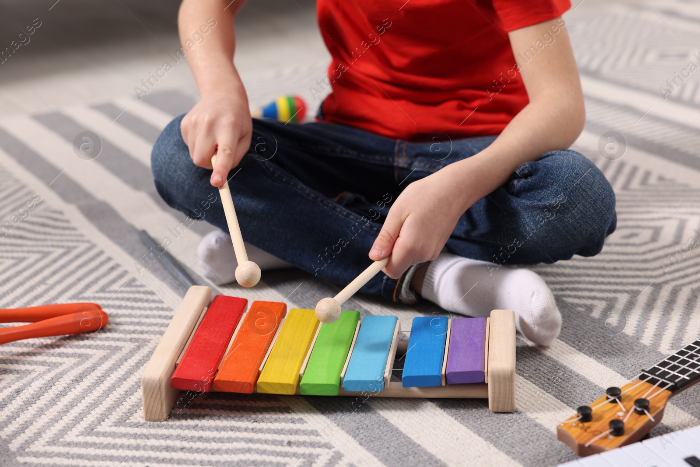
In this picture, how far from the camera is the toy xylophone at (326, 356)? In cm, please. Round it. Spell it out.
Seventy-seven centimetres
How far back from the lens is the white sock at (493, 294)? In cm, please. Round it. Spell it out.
Eighty-five centimetres
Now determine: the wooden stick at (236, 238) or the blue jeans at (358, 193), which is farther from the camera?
The blue jeans
